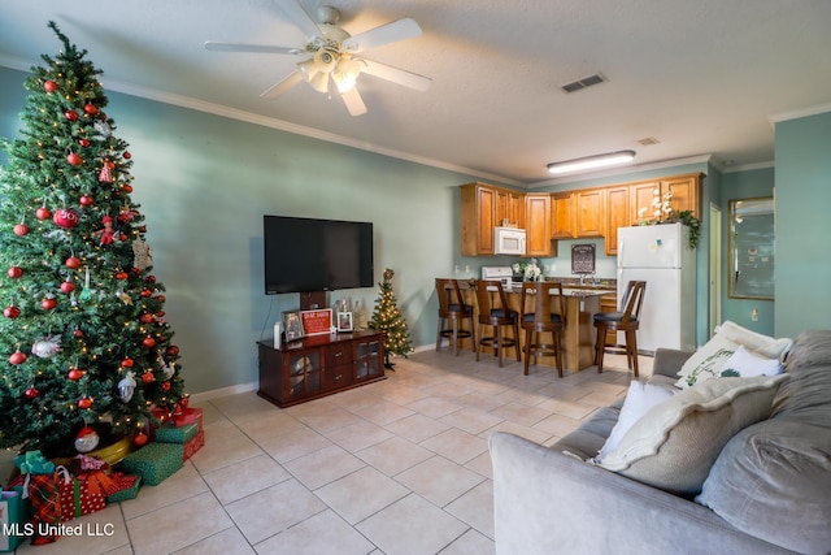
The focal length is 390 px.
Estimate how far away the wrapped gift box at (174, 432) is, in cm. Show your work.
Edges: (154, 435), (197, 432)
Actual size ~ 27.6 cm
Apparent size = sqrt((197 - 154)**2 + (435 - 432)**2) = 43 px
Depth = focal length * actual size / apparent size = 390 * 27.6 / 43 = 250.3 cm
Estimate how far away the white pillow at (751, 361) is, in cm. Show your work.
Edges: (721, 370), (782, 370)
Actual size ~ 29.3 cm
Apparent size = 782 - 721 = 61 px
Depth = focal length * actual size / apparent size = 390 * 29.3 / 61 = 187.3 cm
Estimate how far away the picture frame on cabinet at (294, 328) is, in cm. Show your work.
Edges: (290, 310), (295, 340)
Actual size ~ 29.0 cm
Apparent size = sqrt((295 - 290)**2 + (340 - 310)**2) = 30 px
Depth = focal length * actual size / apparent size = 390 * 29.0 / 30 = 377.0 cm
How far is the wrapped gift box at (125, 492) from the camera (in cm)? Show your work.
Edges: (135, 475), (108, 504)
Actual size ~ 21.1 cm
Apparent size = sqrt((135 - 108)**2 + (504 - 475)**2) = 40 px
Depth = focal length * actual size / apparent size = 390 * 21.1 / 40 = 205.7 cm
